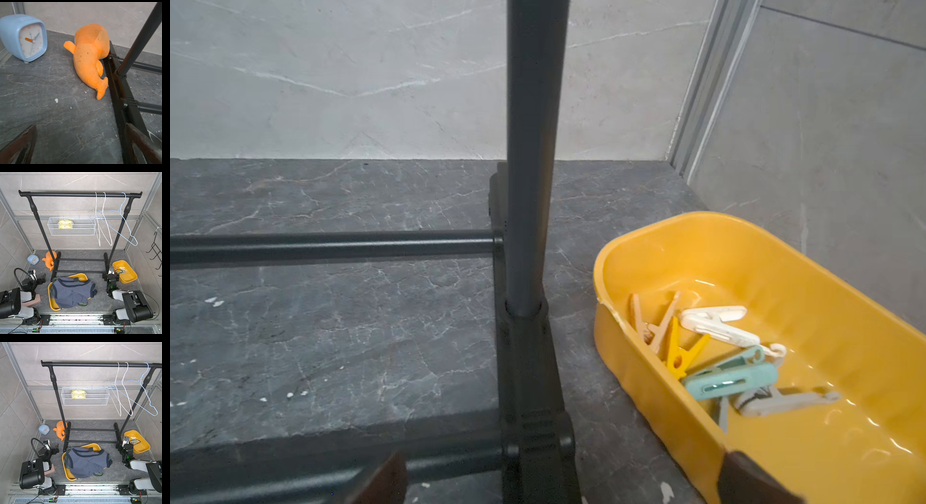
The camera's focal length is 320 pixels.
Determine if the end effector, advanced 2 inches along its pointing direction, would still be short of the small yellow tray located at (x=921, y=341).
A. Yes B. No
A
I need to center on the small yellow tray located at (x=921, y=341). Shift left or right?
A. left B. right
B
